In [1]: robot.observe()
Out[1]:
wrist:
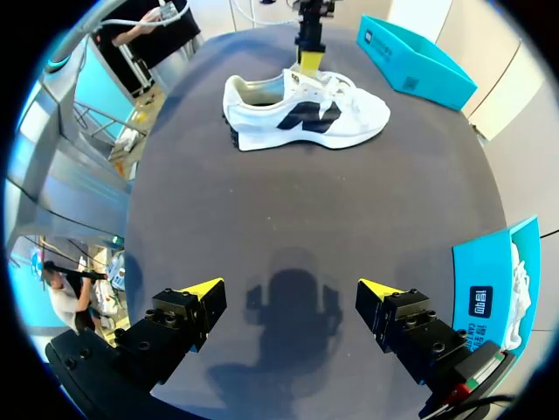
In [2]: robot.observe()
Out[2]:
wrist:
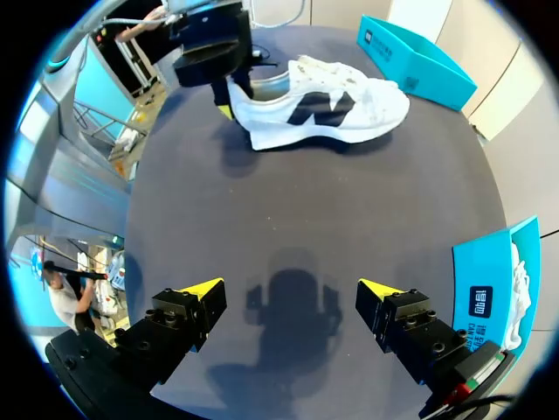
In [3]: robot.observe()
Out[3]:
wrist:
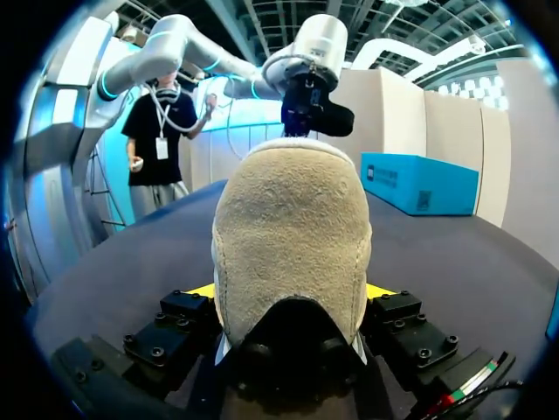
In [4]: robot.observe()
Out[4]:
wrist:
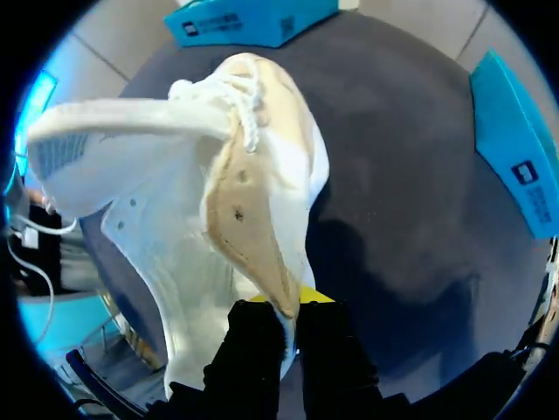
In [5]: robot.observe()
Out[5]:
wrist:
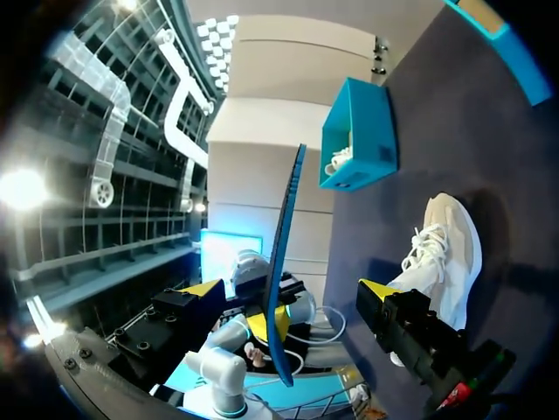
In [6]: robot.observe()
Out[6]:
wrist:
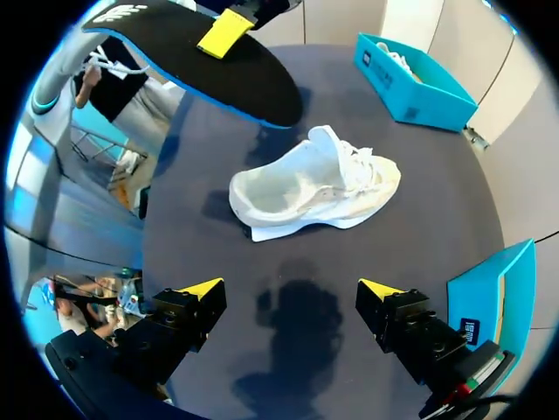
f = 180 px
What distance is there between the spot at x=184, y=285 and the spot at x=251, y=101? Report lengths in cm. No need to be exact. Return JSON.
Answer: {"value_cm": 33}
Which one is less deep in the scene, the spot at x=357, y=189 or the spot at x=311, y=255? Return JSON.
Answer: {"value": "spot at x=357, y=189"}
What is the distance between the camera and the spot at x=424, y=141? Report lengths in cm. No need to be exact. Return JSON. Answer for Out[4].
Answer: {"value_cm": 20}
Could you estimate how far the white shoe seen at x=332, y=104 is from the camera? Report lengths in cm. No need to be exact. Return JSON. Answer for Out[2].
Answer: {"value_cm": 23}
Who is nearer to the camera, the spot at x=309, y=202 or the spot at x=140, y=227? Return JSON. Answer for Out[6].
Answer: {"value": "spot at x=309, y=202"}
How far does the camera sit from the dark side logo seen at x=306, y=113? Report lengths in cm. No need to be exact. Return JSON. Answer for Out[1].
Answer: {"value_cm": 23}
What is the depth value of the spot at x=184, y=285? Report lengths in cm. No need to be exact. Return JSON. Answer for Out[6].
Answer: {"value_cm": 29}
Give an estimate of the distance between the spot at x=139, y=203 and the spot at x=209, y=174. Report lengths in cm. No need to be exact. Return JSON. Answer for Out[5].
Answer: {"value_cm": 423}
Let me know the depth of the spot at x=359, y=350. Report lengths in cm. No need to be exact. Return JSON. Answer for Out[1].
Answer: {"value_cm": 21}
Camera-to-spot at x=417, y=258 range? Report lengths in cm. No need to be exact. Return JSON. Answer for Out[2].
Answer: {"value_cm": 24}
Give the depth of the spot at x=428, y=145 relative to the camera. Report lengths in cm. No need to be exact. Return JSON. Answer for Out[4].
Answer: {"value_cm": 20}
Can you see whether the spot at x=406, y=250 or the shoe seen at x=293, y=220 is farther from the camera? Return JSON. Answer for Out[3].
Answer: {"value": "spot at x=406, y=250"}
